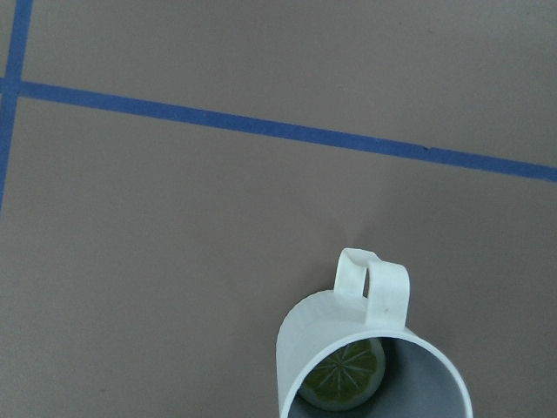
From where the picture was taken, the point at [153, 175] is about 0.224 m away.
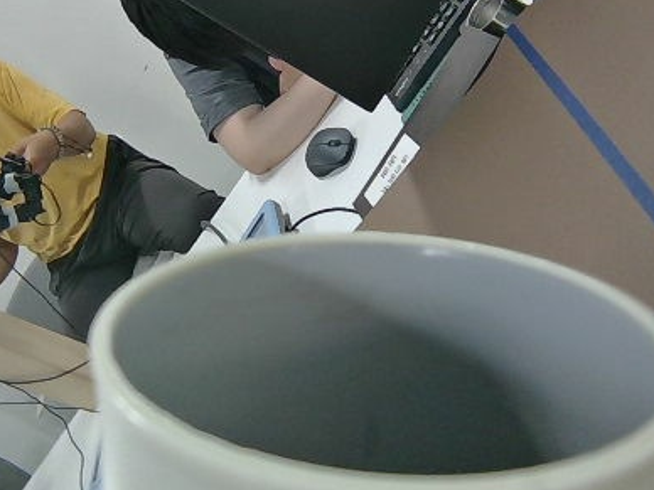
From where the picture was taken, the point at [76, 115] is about 1.956 m away.
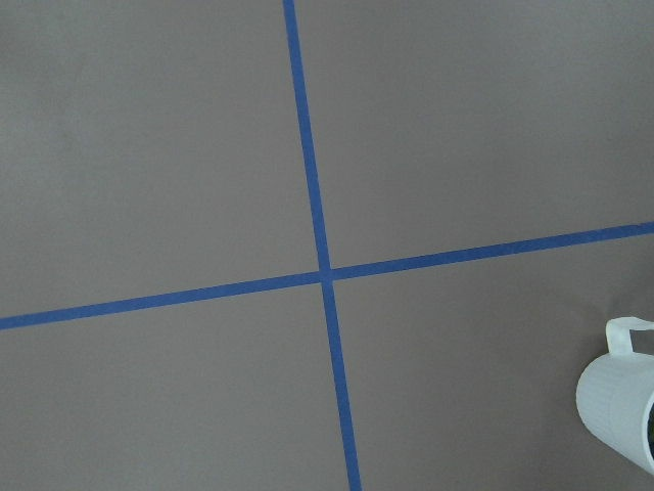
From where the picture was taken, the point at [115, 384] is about 0.361 m away.
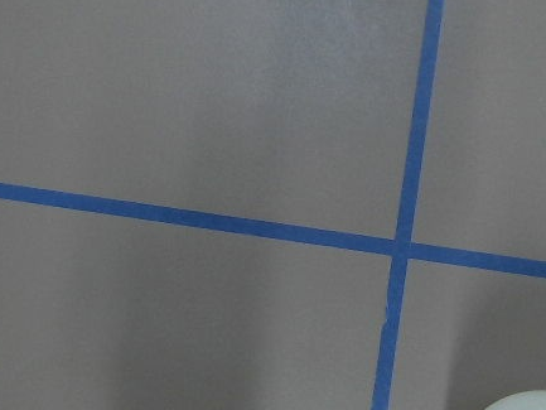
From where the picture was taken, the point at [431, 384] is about 0.349 m away.
